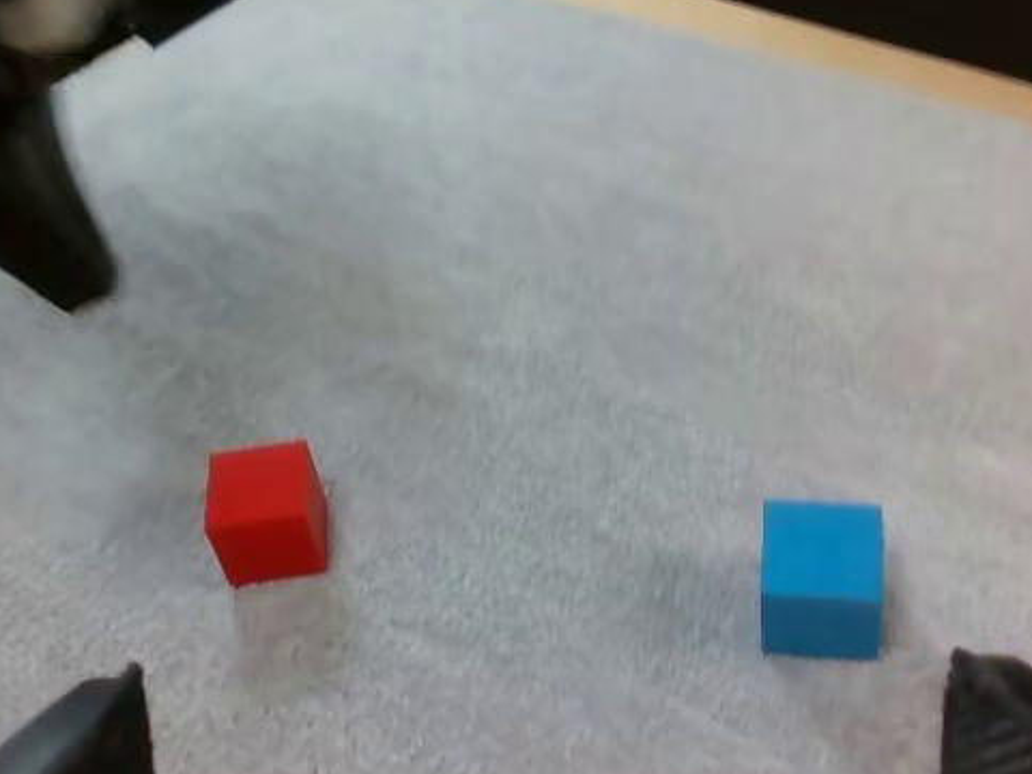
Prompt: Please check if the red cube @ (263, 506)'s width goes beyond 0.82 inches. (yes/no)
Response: Yes.

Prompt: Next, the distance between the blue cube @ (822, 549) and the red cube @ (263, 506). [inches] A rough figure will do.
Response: 8 inches.

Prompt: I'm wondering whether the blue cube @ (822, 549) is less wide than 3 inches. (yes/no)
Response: Yes.

